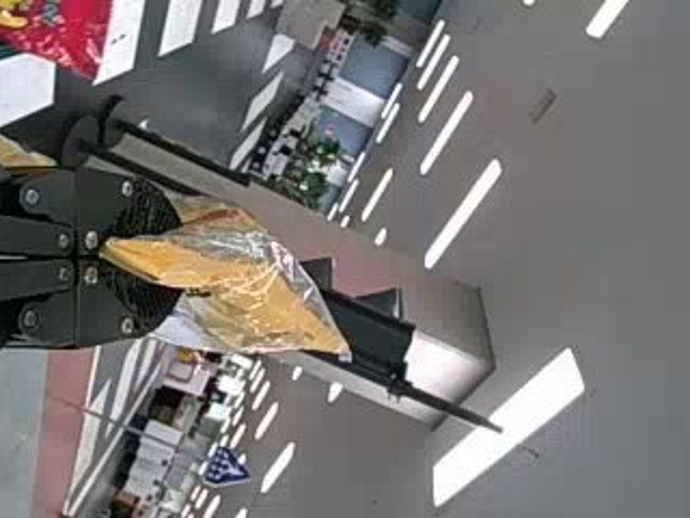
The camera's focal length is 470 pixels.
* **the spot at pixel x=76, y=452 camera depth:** 19.0 feet.
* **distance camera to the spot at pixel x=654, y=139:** 7.9 feet.
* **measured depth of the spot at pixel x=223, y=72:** 15.0 feet.
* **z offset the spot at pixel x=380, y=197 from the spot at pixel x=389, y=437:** 16.3 feet.
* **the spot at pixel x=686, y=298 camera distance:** 6.0 feet.
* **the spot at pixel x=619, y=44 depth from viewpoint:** 10.2 feet.
